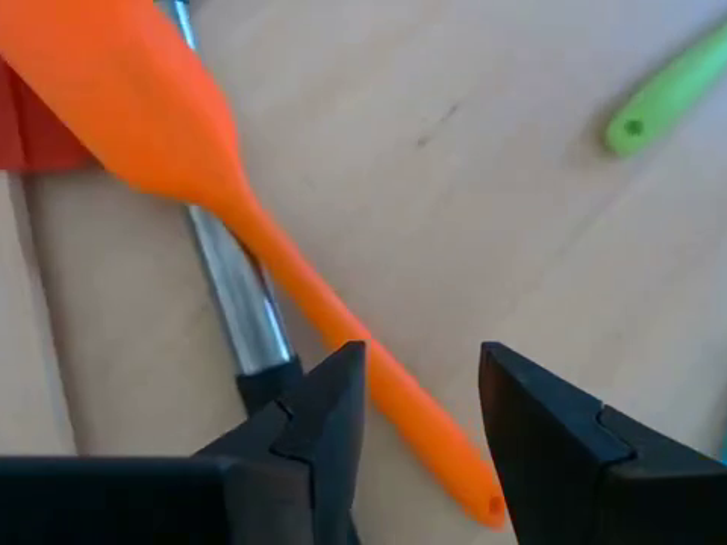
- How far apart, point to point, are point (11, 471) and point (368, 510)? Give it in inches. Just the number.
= 5.5
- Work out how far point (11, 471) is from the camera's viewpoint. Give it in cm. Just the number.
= 3.5
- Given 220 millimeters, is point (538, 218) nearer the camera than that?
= yep
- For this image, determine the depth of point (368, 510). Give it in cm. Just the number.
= 15.7
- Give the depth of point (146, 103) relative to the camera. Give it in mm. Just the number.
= 114
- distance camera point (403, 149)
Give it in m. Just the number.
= 0.161
